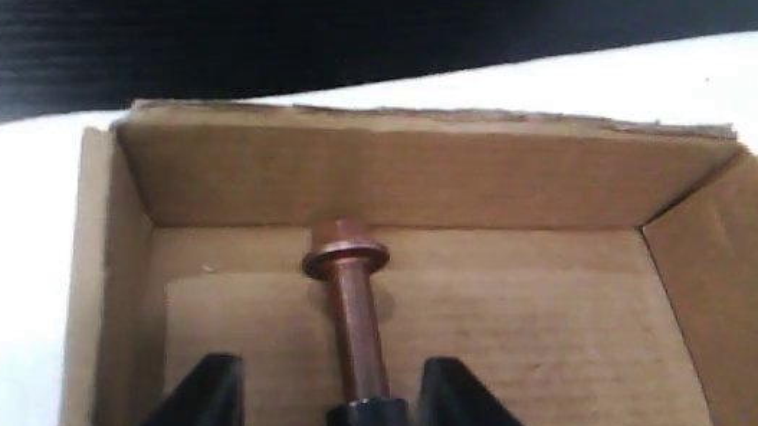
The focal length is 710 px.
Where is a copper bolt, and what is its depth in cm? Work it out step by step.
Pixel: (344, 255)
Edges: (345, 219), (345, 397)
Size in pixels = 397 - 219 = 178 px
Physical size ≈ 4.0 cm
Depth = focal length × physical size / size in pixels = 710 × 4.0 / 178 = 16.0 cm
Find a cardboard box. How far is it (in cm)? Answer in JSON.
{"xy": [593, 259], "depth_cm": 18.9}
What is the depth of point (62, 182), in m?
0.173
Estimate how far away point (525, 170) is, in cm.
16.6
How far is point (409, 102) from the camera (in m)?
0.208
